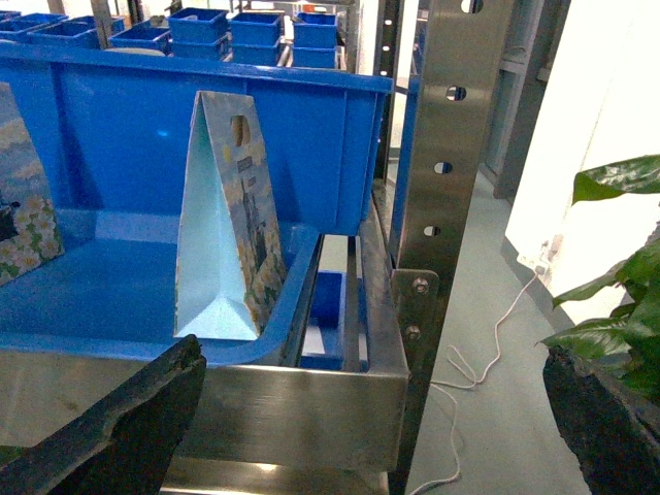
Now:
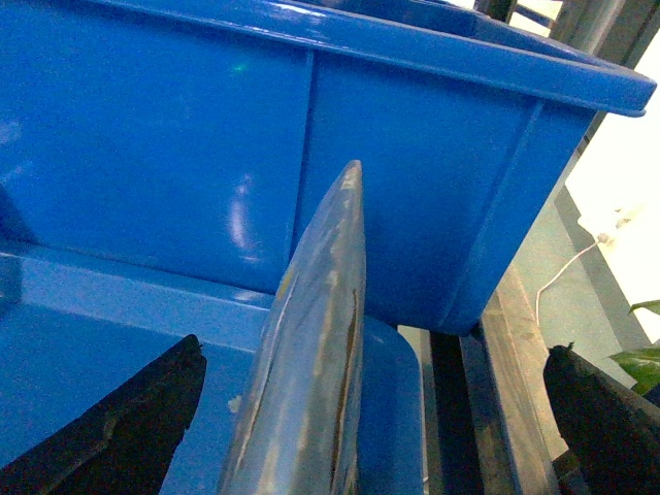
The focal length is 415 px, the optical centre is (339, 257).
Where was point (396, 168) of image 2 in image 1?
[292, 133]
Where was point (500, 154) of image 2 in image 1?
[338, 119]
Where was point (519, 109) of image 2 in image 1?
[340, 98]
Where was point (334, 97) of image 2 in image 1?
[257, 101]
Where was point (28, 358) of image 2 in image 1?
[104, 255]
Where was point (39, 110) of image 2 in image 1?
[117, 126]
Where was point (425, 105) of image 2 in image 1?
[298, 100]
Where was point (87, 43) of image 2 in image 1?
[144, 90]
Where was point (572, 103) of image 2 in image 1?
[357, 89]
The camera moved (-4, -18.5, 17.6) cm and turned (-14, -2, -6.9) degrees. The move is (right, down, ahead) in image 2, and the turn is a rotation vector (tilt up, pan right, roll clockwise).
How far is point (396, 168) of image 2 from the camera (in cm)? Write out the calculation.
Match in image 1: (292, 133)
Lens distortion: small
Without the rotation = (292, 133) rotated by (14, 2, 6.9) degrees = (326, 7)
Disparity in y = 7 - 168 = -161 px
Pixels from centre = 7 - 257 = -250 px
Depth = (focal length × move down - pixels from centre × move ahead) / disparity = (415 × (-18.5) - (-250) × 17.6) / (-161) = (-7677.5 - (-4400)) / (-161) = -3277.5 / (-161) = 20.4 cm
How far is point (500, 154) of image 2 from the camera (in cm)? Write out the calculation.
Match in image 1: (338, 119)
Lens distortion: small
Without the rotation = (338, 119) rotated by (14, 2, 6.9) degrees = (379, -4)
Disparity in y = -4 - 154 = -158 px
Pixels from centre = -4 - 257 = -261 px
Depth = (focal length × move down - pixels from centre × move ahead) / disparity = (415 × (-18.5) - (-261) × 17.6) / (-158) = (-7677.5 - (-4593.6)) / (-158) = -3083.9 / (-158) = 19.5 cm
